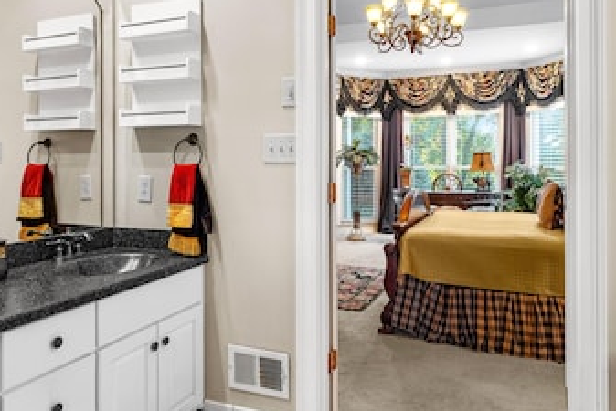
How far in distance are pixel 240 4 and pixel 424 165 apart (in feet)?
22.1

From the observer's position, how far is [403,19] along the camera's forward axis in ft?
17.7

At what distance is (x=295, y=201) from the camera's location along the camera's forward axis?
2.26 meters

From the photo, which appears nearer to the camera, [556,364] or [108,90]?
[108,90]

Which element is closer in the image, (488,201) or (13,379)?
(13,379)

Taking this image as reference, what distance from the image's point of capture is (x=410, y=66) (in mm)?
8004

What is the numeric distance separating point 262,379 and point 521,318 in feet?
6.02

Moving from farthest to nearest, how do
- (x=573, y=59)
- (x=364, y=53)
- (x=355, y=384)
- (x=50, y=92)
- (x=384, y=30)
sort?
(x=364, y=53)
(x=384, y=30)
(x=355, y=384)
(x=50, y=92)
(x=573, y=59)

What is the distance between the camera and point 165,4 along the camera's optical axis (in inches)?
93.1

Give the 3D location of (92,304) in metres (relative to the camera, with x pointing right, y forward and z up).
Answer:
(-0.73, 1.77, -0.33)

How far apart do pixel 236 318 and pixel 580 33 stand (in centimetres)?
177

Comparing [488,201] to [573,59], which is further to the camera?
[488,201]

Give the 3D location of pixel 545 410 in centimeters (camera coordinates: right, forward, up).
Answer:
(114, 271, -98)

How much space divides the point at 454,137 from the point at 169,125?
6.77m

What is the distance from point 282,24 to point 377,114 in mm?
6615

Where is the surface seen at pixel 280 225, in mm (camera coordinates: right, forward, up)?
(-124, 2308, -81)

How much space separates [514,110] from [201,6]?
6.59 m

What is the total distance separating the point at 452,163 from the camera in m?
8.45

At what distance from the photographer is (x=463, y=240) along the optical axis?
3576 mm

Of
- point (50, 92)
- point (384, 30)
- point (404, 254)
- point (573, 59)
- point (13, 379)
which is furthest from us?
point (384, 30)

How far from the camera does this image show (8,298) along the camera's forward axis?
1.65m

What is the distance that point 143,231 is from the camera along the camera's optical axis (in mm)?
2560

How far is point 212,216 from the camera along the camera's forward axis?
2421 millimetres
